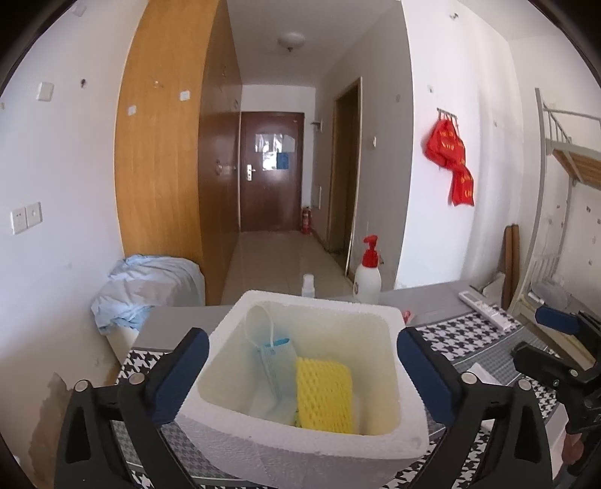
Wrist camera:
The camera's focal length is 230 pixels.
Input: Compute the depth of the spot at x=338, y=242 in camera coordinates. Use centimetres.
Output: 299.6 centimetres.
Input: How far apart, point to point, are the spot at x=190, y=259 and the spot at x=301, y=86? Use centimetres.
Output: 349.4 centimetres.
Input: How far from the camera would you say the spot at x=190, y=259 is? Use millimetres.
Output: 1333 millimetres.
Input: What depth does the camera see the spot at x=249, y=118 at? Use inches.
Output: 124.7 inches.
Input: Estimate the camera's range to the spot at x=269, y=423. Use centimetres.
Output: 11.6 centimetres.
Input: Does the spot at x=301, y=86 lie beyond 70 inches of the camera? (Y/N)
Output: Y.
